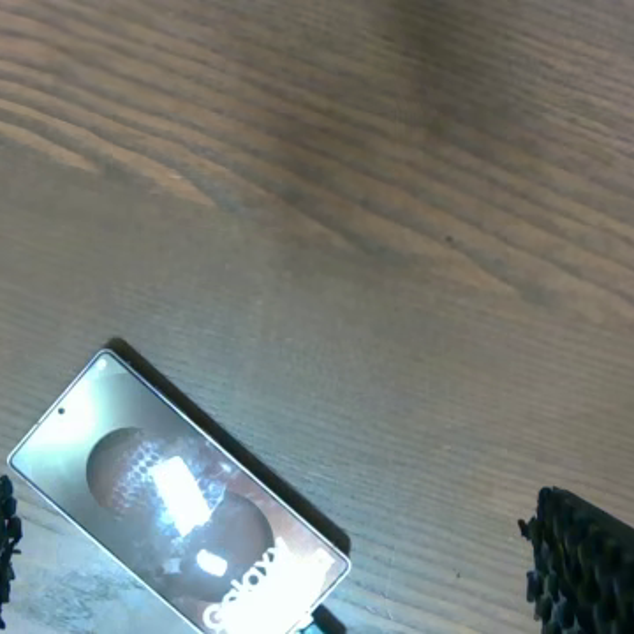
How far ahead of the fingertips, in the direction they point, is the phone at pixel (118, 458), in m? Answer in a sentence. The remaining forward travel before the fingers are even with the phone at pixel (118, 458) is 0.148 m.
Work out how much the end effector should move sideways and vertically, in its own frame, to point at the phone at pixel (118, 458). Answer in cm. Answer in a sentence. The in-plane displacement from the gripper axis to the phone at pixel (118, 458) amounts to 8.1 cm left and 11.1 cm down.
